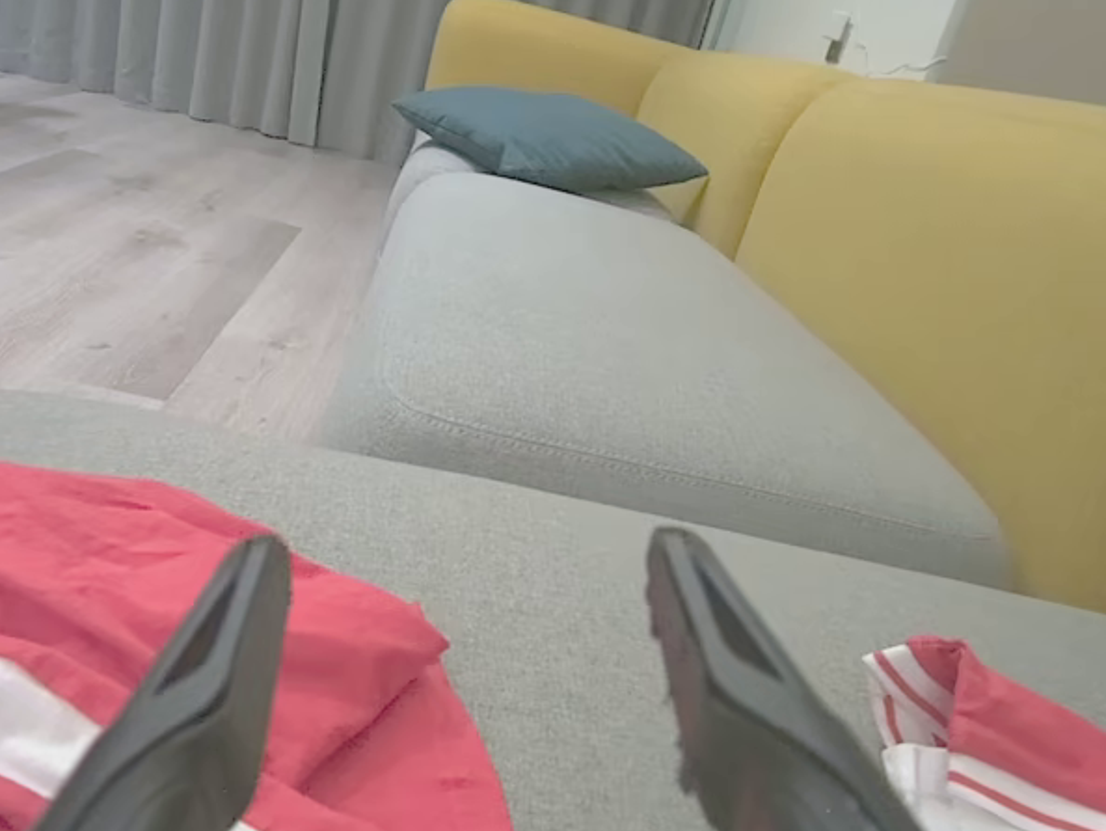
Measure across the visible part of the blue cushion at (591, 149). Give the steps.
Physical size: about 65.3 cm
Opposite edges: (395, 102), (705, 177)
Size in the image = sqrt((705 - 395)^2 + (177 - 102)^2) = 319 px
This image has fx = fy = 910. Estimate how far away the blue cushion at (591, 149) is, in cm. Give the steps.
Depth = focal length * physical size / size in the image = 910 * 65.3 / 319 = 186.3 cm
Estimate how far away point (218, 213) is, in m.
2.336
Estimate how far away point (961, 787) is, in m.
0.303
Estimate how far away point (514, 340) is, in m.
0.766
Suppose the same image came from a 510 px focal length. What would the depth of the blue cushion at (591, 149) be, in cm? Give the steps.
Depth = focal length * physical size / size in the image = 510 * 65.3 / 319 = 104.4 cm
